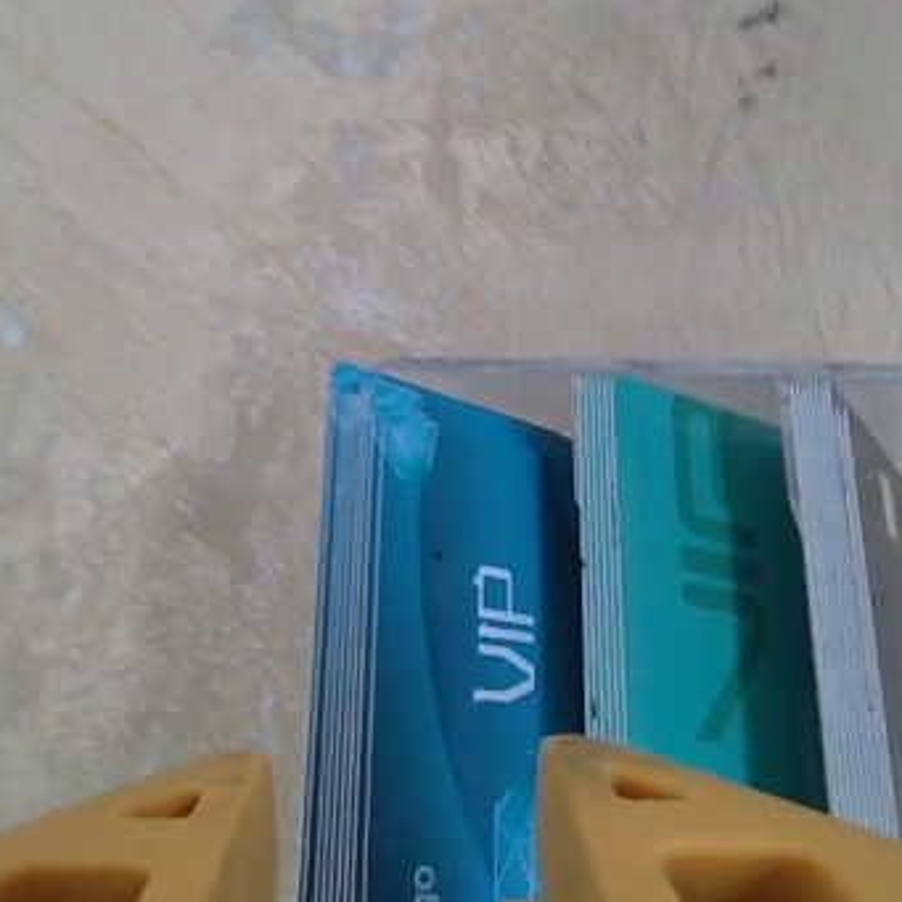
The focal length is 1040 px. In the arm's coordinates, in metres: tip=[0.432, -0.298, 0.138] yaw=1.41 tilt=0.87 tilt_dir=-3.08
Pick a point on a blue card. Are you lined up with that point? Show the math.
Blue card: pixel (469, 681)
Where the gripper would land if it went straight down: (501, 802)
Offset right in the image: about -0.004 m
Offset up in the image: about 0.018 m
Image right, in the arm's axes = (cos(yaw), sin(yaw)) = (cos(1.41), sin(1.41)) = (0.160, 0.987)
Image up, in the arm's axes = (-sin(yaw), cos(yaw)) = (-0.987, 0.160)
Move = offset right * image right + offset up * image up = -0.004 * (0.160, 0.987) + 0.018 * (-0.987, 0.160) = (-0.018, -0.001) m
New position = tip + move = (0.432, -0.298) + (-0.018, -0.001) = (0.414, -0.299) m
Distance to move = sqrt((-0.018)^2 + (-0.001)^2) = 0.018 m
Lined up (within 0.02 m)? 0.018 < 0.02, so yes
